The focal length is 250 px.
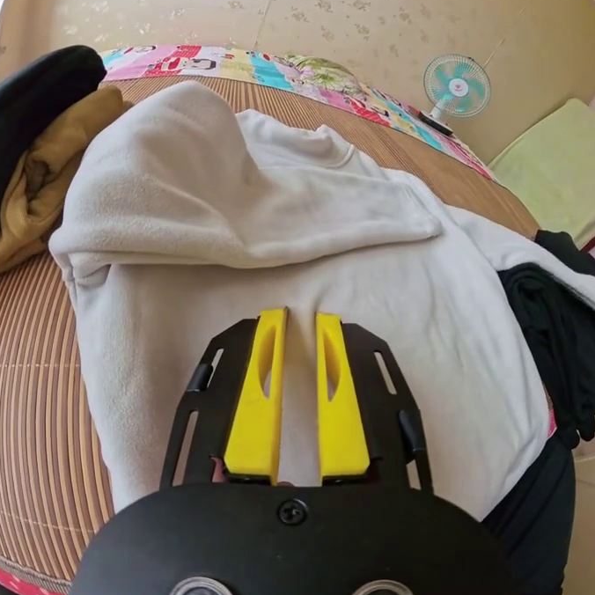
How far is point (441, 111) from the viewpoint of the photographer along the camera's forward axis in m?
1.021

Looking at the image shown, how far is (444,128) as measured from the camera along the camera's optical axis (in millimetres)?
1025

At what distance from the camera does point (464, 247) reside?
280 millimetres

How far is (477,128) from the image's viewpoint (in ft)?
4.110

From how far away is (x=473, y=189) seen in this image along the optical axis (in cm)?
59.4

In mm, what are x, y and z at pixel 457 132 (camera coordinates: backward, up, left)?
(-1309, 1184, -1097)

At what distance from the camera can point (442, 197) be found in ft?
1.413

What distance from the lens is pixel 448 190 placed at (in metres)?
0.481

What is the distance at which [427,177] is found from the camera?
1.550 feet

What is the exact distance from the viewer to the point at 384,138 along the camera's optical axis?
536 mm

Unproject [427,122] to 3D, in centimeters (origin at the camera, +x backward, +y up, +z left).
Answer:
(-103.0, 94.3, -67.3)
